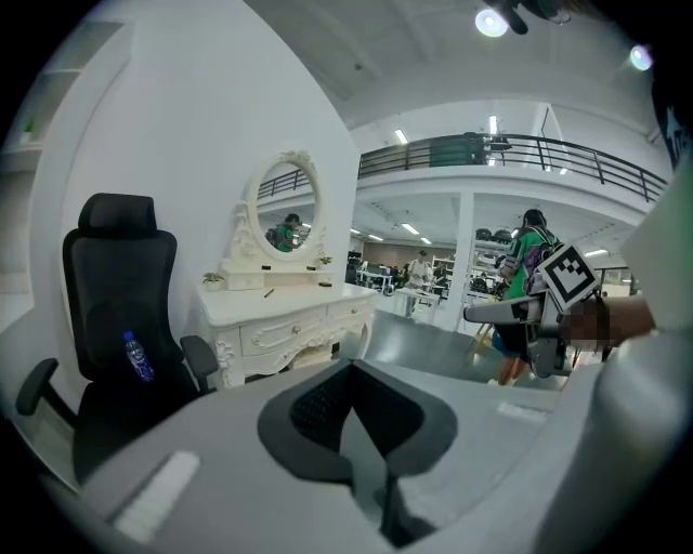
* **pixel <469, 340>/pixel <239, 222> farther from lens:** pixel <469, 340>
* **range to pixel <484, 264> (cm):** 220
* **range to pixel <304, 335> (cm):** 65
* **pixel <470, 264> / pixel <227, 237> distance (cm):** 305
